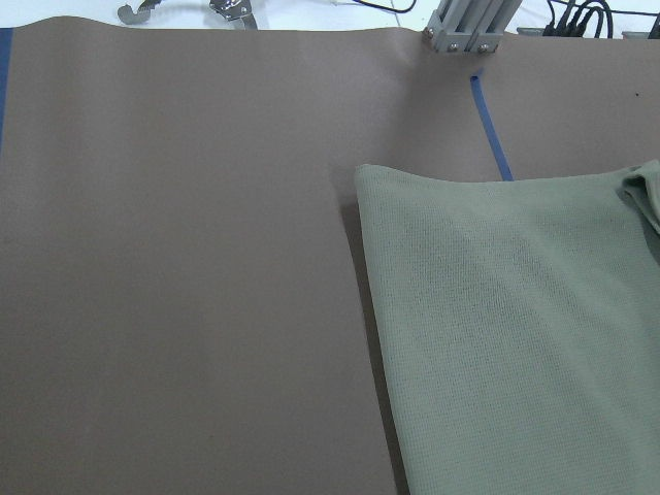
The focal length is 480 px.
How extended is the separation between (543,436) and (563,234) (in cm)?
16.8

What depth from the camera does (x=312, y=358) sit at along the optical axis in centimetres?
31.6

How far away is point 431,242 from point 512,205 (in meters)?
0.09

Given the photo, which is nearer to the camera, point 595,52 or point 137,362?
point 137,362

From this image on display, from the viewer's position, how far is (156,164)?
0.36 meters

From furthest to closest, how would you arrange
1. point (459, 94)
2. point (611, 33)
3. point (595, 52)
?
point (611, 33), point (595, 52), point (459, 94)

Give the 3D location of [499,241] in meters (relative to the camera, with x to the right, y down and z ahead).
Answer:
(0.135, -0.007, 0.383)

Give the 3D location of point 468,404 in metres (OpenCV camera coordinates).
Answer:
(0.092, 0.103, 0.318)

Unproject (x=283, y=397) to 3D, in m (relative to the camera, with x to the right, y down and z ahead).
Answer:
(-0.030, 0.093, 0.302)

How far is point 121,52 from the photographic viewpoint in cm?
39.3

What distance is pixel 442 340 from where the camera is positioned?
338 millimetres

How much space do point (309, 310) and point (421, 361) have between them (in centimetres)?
8.4

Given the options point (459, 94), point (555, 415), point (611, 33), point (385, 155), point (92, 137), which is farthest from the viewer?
point (611, 33)

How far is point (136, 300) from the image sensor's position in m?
0.31

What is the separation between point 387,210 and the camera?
371 mm

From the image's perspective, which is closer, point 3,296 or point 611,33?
point 3,296

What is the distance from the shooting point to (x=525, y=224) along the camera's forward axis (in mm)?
395

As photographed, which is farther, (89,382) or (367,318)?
(367,318)

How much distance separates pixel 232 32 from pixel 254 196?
0.553ft

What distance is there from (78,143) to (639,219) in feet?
1.53

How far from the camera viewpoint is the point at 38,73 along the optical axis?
0.37m

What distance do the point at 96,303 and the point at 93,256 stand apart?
3.4cm

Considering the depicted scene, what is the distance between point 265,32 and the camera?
0.43 meters
